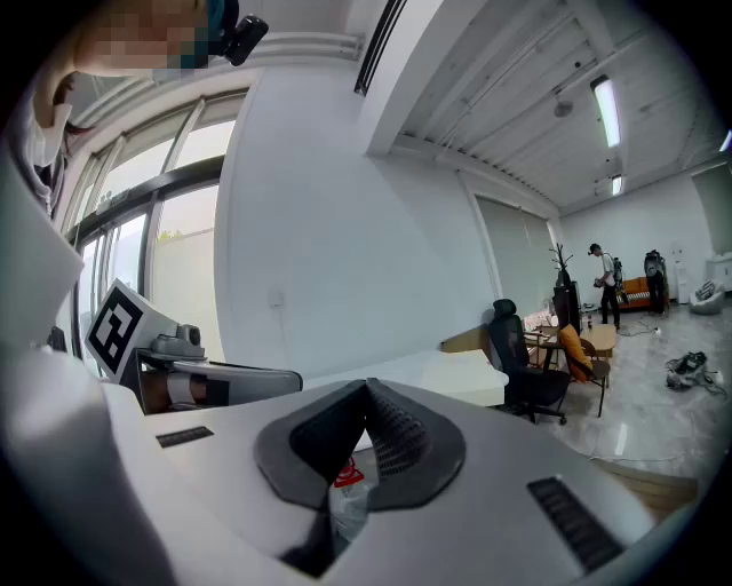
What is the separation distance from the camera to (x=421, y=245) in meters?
1.30

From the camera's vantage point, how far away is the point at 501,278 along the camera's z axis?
74.12 inches

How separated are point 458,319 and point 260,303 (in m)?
1.44

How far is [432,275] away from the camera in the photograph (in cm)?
129.5

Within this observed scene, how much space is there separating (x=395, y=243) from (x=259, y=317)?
102.2 cm

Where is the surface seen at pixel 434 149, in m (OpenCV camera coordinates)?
(0.678, -1.462, 1.398)

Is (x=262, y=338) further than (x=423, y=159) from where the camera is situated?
No

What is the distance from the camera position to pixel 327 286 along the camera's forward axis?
3.389 ft

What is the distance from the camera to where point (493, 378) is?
0.40 m

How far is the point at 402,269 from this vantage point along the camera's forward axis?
1211mm

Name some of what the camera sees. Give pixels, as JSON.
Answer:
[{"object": "teal band", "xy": [212, 24]}]

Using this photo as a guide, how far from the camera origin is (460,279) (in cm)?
139.1

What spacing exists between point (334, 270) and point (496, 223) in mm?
2440

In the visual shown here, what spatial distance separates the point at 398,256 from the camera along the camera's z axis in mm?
1219

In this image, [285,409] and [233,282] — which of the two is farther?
[233,282]

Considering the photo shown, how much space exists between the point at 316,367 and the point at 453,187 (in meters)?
2.10

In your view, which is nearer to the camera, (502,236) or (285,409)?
(285,409)

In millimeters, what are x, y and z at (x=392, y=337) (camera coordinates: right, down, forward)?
(168, 295, 1117)
